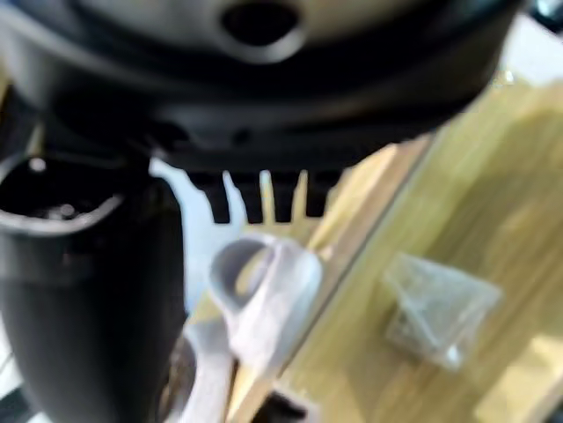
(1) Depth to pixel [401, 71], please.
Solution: Roughly 46 mm.
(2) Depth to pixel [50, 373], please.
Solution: Roughly 76 mm.
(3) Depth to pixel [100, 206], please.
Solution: Roughly 63 mm.
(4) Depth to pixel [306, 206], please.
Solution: Roughly 123 mm.
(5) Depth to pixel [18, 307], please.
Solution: Roughly 66 mm.
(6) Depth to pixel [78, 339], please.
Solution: Roughly 71 mm.
